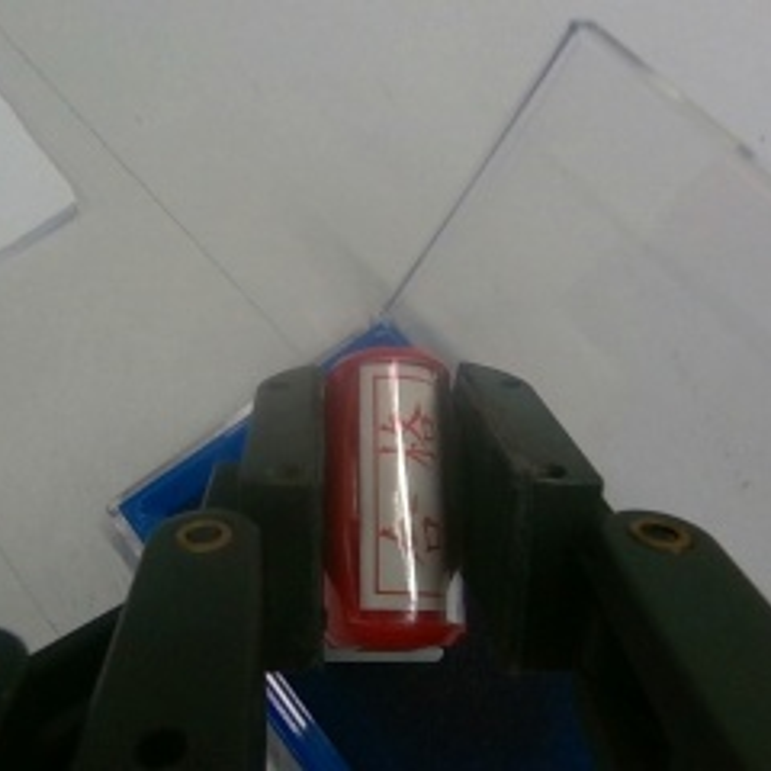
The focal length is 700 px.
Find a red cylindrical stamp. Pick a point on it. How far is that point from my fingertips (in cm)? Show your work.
Where the fingertips would meet: pixel (381, 425), depth ≈ 11.2 cm
Red cylindrical stamp: pixel (387, 586), depth ≈ 8.2 cm
Forward = object depth − fingertip depth = 8.2 − 11.2 = -3.0 cm
Right of the fingertips ≈ -0.2 cm
Down from the fingertips ≈ 1.7 cm
Total distance = √(forward² + right² + down²) = √((-3.0)² + (-0.2)² + 1.7²) = 3.5 cm
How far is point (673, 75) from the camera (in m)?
0.254
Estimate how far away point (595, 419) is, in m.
0.197
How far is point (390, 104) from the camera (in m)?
0.237
